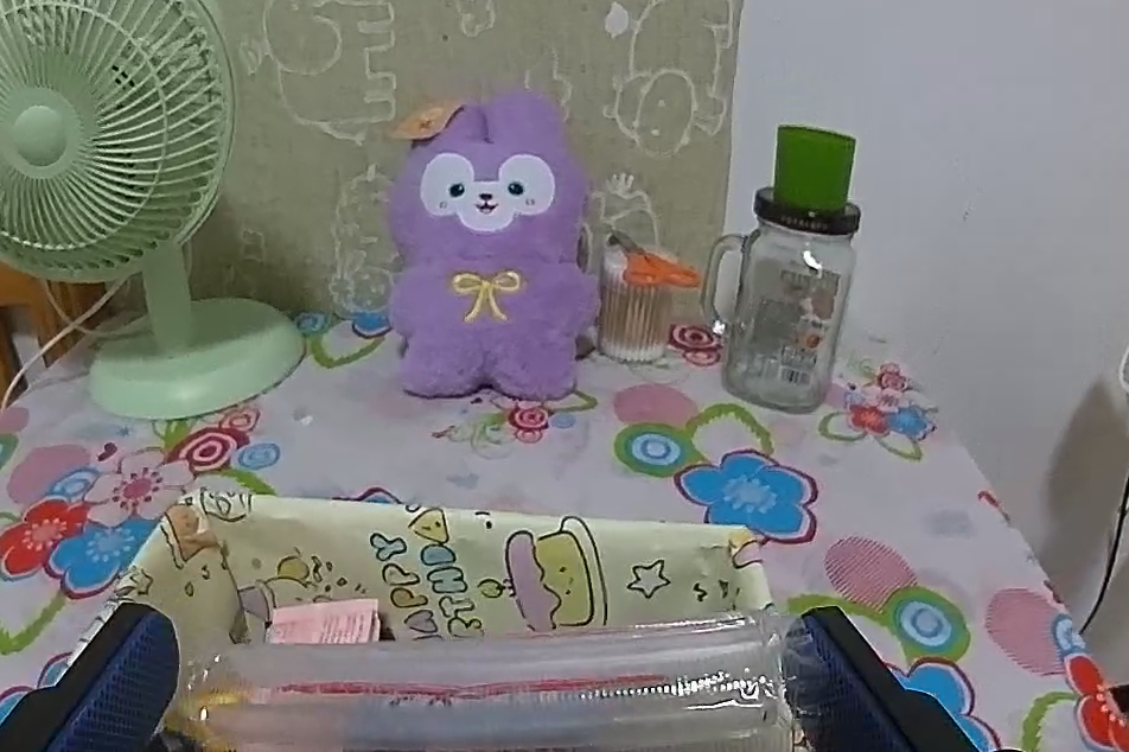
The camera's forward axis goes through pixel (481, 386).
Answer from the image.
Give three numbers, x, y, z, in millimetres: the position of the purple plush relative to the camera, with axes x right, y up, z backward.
(9, 91, -464)
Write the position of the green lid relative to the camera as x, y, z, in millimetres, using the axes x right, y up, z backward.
(208, 143, -400)
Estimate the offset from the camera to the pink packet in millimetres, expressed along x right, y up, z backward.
(-49, -70, -225)
